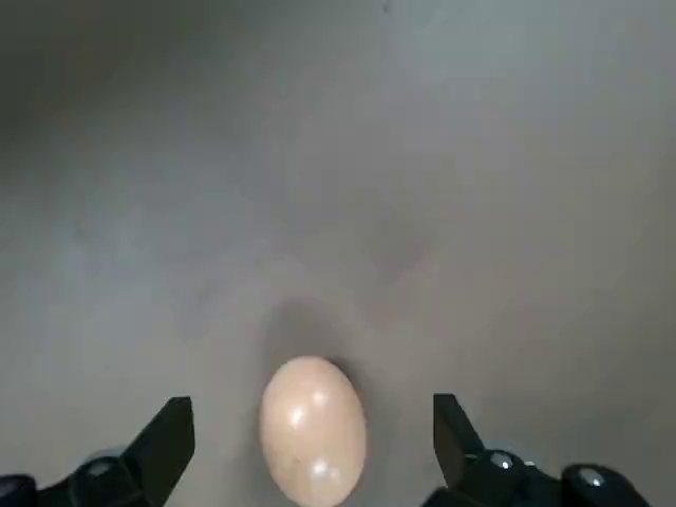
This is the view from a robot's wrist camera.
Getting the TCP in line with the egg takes 1 mm left and 2 mm down.
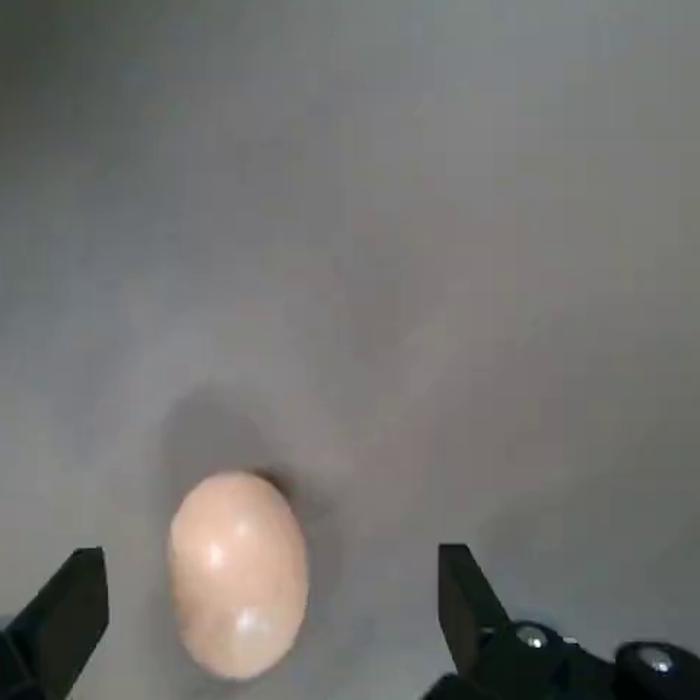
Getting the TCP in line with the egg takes 10 mm left and 5 mm down.
